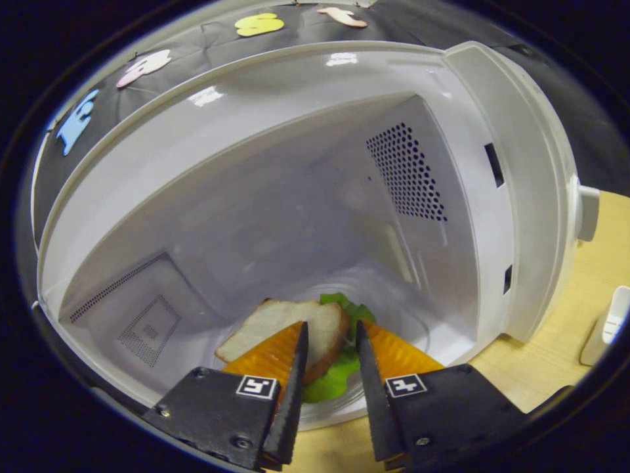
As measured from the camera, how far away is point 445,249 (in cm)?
10.3

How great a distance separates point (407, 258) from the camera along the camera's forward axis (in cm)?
15.9

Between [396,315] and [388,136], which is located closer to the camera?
[388,136]

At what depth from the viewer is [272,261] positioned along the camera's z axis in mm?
321

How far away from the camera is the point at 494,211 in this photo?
74 millimetres

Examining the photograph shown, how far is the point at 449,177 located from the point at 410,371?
9.8 cm

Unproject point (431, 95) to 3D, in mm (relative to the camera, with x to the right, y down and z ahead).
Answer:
(46, -66, 57)

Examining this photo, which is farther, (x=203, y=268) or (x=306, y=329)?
(x=203, y=268)

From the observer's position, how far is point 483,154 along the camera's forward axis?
6.6cm

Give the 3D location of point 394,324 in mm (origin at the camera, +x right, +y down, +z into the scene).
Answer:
(73, 92, 168)

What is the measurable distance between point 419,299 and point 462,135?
158mm

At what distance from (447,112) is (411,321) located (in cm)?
18.2

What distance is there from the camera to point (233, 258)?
0.30m

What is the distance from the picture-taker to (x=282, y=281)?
0.34 meters

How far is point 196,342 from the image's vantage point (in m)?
0.24

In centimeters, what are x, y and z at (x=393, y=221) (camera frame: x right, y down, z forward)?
(6.0, -1.4, 15.2)

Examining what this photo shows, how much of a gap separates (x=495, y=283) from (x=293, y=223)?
0.870ft

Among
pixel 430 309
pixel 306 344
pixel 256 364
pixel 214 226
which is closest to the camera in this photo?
pixel 256 364

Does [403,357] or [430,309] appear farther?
[430,309]

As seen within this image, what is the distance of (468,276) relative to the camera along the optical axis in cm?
9.2

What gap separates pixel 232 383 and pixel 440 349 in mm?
149

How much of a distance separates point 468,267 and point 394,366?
0.07m

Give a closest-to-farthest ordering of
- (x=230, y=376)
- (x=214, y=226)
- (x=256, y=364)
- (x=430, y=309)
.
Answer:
1. (x=230, y=376)
2. (x=256, y=364)
3. (x=430, y=309)
4. (x=214, y=226)
